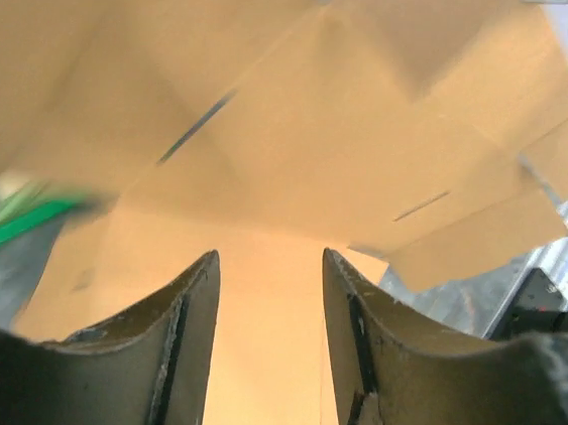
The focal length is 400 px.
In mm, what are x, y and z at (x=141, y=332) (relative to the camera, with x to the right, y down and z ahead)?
(-27, 23, 75)

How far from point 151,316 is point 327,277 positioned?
0.066 metres

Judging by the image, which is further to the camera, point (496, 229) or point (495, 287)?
point (495, 287)

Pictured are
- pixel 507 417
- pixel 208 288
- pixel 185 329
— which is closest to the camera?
pixel 507 417

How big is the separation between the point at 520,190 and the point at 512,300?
0.257 m

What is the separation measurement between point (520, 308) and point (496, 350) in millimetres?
596

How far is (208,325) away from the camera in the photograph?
12.3 centimetres

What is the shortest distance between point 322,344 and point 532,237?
226mm

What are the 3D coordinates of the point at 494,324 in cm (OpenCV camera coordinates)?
(28.3, 15.1, 53.4)

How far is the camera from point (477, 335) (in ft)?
1.708

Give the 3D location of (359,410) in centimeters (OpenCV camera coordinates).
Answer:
(1.6, 4.3, 8.5)

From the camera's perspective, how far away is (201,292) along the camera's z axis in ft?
0.366

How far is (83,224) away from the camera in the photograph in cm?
26.9

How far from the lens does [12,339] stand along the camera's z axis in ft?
0.124

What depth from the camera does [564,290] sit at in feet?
1.952

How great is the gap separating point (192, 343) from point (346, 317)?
39 mm

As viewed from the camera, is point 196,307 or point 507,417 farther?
point 196,307

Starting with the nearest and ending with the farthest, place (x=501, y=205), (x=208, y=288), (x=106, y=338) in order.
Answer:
(x=106, y=338) < (x=208, y=288) < (x=501, y=205)

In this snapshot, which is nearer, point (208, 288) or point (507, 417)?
point (507, 417)

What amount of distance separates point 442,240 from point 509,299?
22.0 cm

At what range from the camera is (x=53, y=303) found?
247 millimetres

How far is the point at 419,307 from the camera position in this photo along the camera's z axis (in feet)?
1.627

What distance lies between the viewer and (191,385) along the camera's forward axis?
9.9cm
